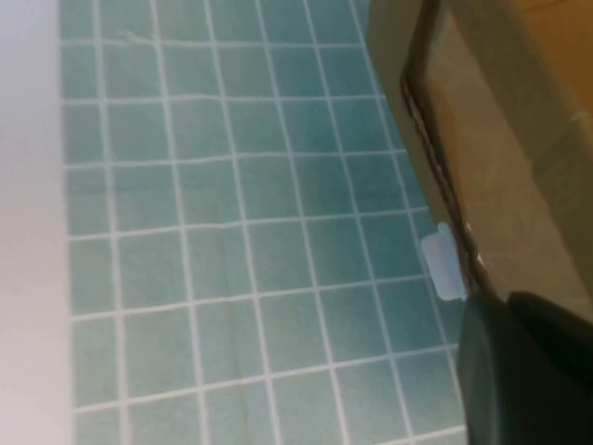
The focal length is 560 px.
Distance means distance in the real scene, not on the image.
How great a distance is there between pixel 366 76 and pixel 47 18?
23.5 centimetres

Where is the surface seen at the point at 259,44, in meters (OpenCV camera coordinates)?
(-0.022, -0.141, 0.428)

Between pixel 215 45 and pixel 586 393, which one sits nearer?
pixel 586 393

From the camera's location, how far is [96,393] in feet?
0.97

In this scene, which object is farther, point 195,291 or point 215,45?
point 215,45

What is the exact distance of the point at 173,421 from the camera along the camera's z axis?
301mm

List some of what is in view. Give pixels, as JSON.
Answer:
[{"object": "pale band", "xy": [28, 233]}]

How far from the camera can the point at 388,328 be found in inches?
14.27

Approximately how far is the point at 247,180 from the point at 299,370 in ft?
0.43

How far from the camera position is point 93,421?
0.29 meters

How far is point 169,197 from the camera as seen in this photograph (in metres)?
0.35

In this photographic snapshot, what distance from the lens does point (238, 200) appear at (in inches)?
14.54

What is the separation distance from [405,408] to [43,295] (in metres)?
0.22

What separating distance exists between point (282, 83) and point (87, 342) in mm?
229

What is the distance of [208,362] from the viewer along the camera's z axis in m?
0.32

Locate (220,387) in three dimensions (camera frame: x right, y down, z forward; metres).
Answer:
(-0.039, 0.090, 0.316)

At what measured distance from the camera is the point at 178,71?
15.61 inches

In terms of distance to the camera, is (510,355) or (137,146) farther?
(137,146)
